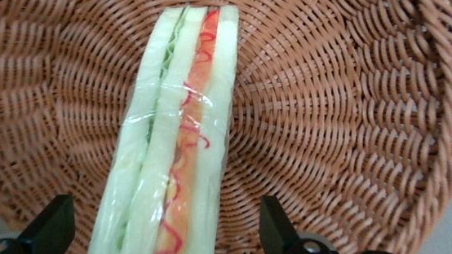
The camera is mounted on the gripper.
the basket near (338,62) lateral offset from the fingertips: right: 10.6 cm
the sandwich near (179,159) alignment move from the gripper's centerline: right: 0.6 cm; up: 3.0 cm
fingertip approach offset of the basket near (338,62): 5.1 cm
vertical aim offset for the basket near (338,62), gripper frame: up: 6.8 cm
